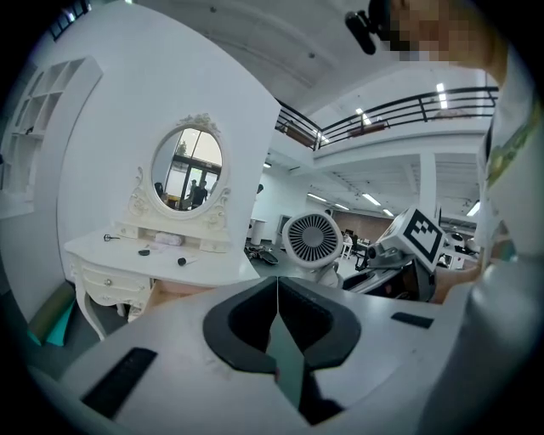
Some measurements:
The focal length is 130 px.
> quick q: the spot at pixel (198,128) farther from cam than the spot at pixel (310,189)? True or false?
false
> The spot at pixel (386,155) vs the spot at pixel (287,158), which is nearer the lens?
the spot at pixel (386,155)
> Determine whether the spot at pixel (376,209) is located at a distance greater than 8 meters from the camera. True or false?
false
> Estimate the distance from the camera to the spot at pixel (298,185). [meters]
about 4.3 meters
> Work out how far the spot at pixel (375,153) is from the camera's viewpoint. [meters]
about 1.8 meters
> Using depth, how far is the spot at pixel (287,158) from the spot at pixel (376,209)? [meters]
about 4.9 meters
